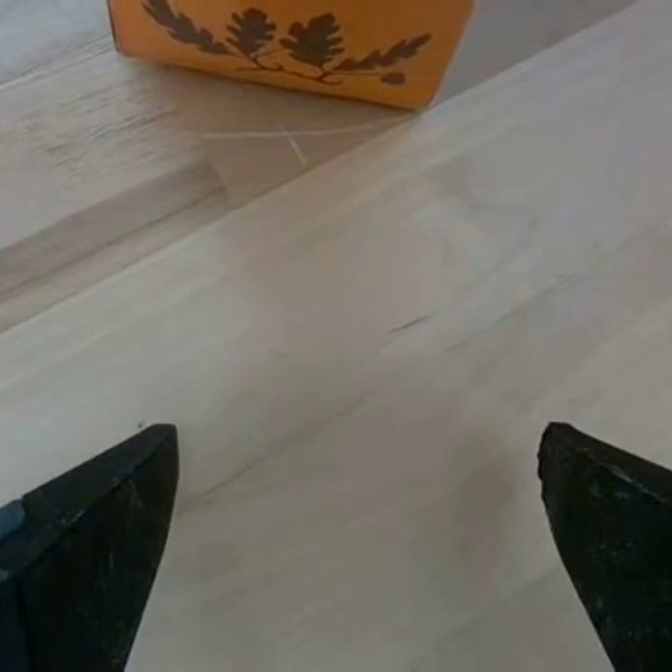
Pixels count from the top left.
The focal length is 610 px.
Is the cereal box seen at [292, 38] at a distance of less than 3.2cm from the tips of the gripper fingers? Write 1 for yes and 0 for no.

0

